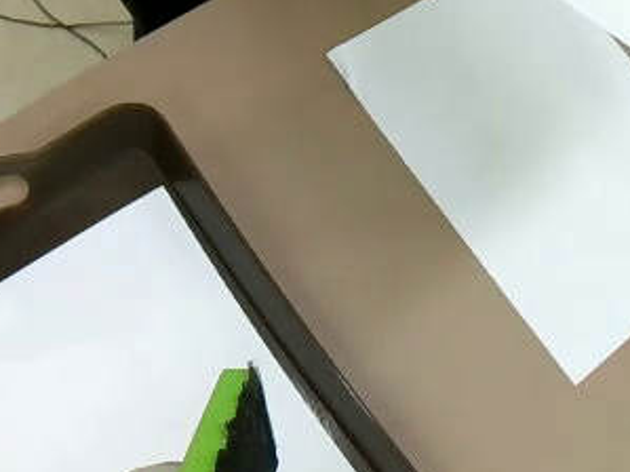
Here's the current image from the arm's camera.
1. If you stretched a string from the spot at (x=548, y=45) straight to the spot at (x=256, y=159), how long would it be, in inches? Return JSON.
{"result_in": 9.6}
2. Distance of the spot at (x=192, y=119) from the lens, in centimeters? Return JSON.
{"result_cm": 52.8}
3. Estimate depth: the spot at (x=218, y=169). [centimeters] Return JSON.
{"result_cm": 52.0}
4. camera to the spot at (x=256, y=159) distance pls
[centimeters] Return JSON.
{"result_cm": 52.4}
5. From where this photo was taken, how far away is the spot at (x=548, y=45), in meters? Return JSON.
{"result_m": 0.560}
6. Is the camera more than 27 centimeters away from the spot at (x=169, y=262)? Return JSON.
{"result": true}
